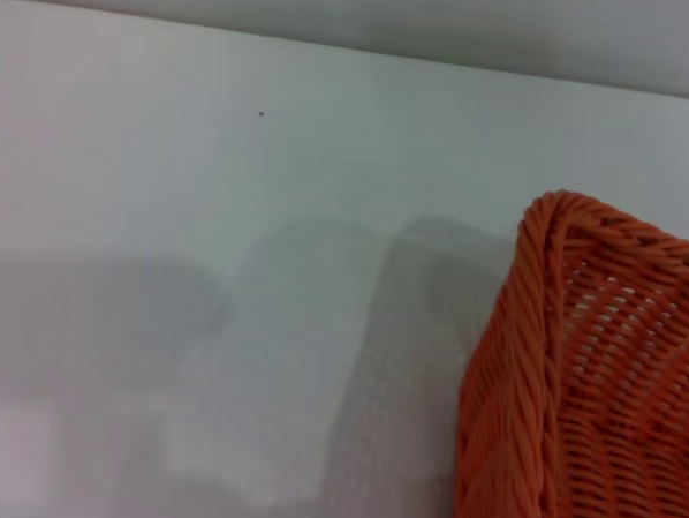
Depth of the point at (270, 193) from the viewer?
340mm
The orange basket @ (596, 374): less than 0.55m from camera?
yep
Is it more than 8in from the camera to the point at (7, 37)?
yep
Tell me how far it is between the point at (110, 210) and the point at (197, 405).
97mm
